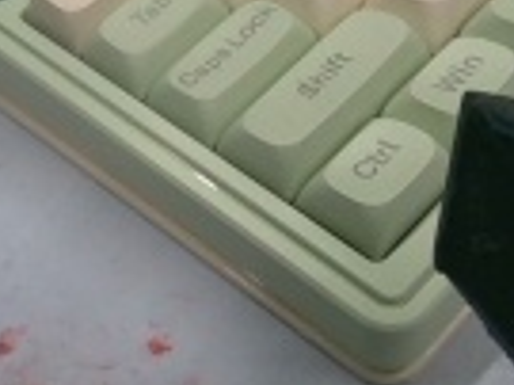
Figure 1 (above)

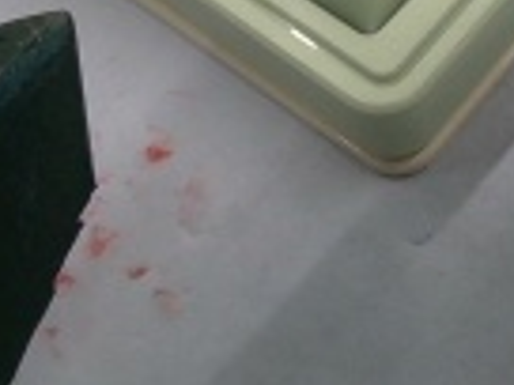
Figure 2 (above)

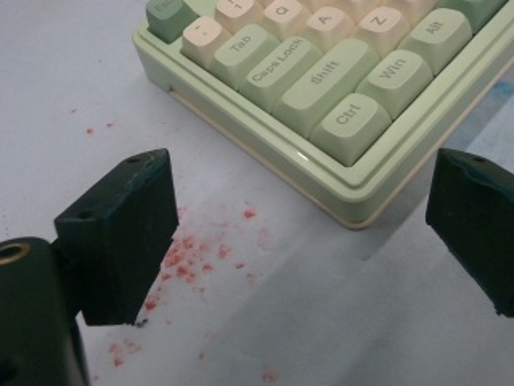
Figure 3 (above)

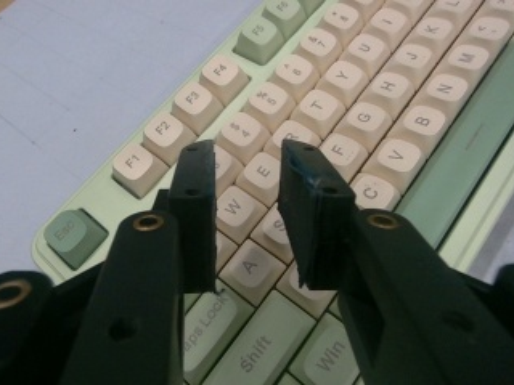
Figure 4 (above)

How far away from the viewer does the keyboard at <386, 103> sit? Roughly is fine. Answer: 15 centimeters.
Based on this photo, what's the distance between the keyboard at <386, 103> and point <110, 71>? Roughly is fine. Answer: 18 centimeters.
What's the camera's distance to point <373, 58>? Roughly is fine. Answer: 16 centimeters.
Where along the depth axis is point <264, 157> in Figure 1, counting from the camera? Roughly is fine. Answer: 15 centimeters.
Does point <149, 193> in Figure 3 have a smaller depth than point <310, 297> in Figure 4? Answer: Yes.
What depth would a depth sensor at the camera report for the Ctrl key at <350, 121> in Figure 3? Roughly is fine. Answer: 11 centimeters.
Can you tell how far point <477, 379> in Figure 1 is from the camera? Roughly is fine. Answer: 15 centimeters.
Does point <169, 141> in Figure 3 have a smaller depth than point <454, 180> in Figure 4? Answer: No.
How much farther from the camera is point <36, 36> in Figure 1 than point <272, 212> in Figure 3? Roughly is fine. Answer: 4 centimeters.
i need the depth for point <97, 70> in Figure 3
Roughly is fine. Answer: 22 centimeters.
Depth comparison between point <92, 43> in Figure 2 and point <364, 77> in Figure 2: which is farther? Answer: Point <92, 43> in Figure 2.
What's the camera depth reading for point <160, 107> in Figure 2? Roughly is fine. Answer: 15 centimeters.
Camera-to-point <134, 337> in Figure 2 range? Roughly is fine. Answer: 13 centimeters.
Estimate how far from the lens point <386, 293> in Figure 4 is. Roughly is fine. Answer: 6 centimeters.
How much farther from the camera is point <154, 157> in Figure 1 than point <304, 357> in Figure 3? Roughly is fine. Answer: 5 centimeters.
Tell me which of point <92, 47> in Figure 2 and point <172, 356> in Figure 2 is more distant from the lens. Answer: Point <92, 47> in Figure 2.
